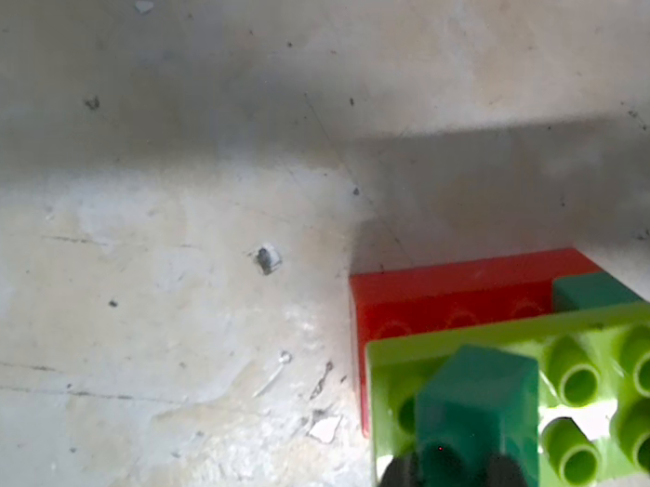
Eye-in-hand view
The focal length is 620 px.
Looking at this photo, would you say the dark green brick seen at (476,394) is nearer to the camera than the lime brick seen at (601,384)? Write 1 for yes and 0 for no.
1
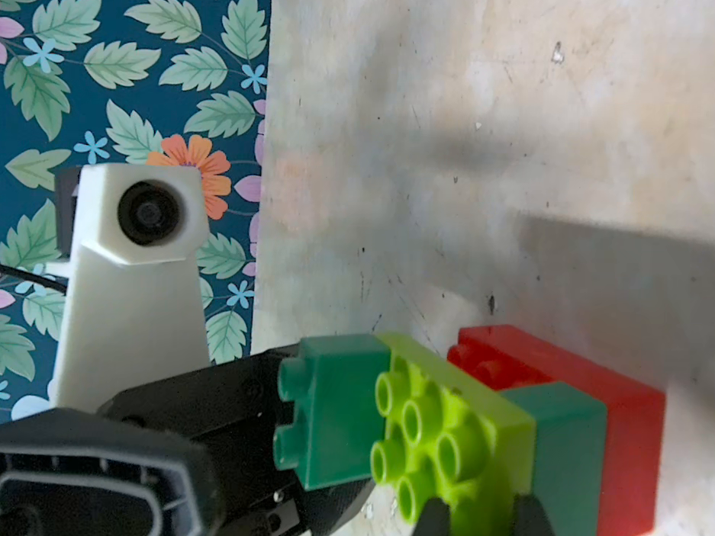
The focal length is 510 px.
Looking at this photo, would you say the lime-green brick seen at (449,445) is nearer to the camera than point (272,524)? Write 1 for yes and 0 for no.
1
